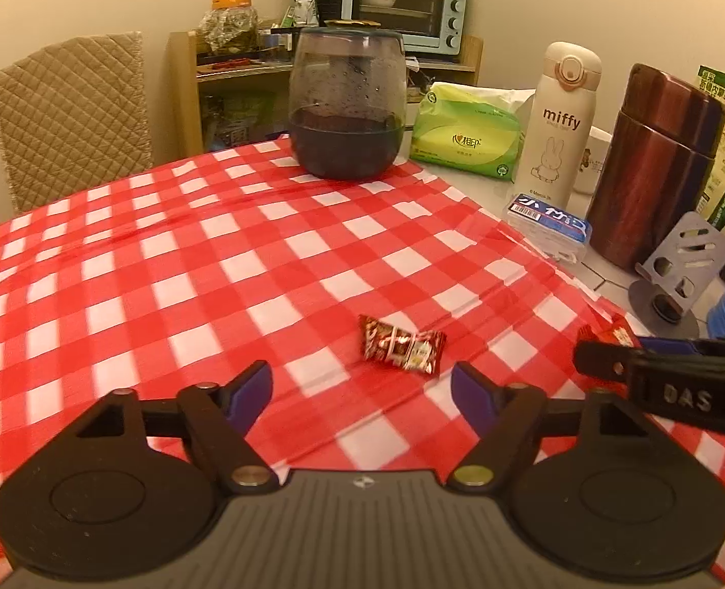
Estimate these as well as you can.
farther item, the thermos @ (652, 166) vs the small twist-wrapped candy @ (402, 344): thermos
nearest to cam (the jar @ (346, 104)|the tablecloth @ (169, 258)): tablecloth
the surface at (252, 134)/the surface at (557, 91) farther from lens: surface at (252, 134)
